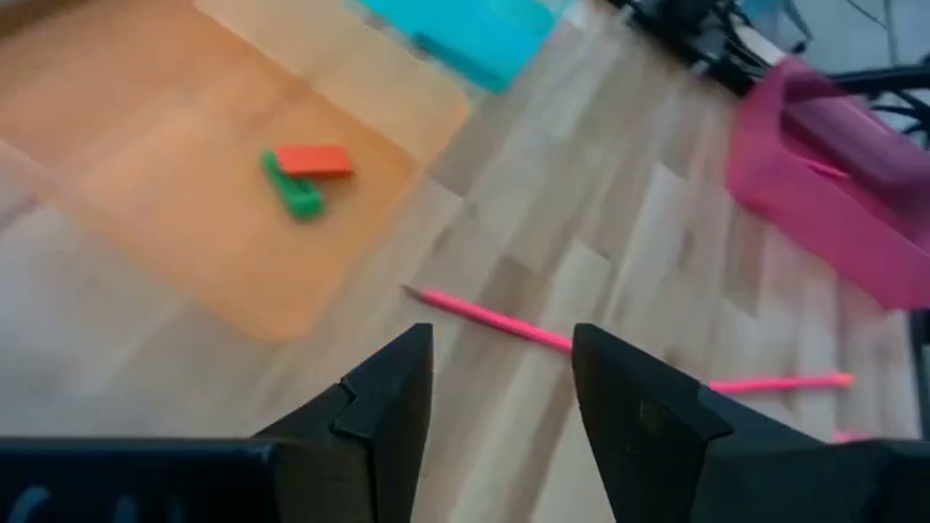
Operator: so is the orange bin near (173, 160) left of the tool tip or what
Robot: yes
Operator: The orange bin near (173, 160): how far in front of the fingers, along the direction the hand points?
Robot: 18.5 centimeters
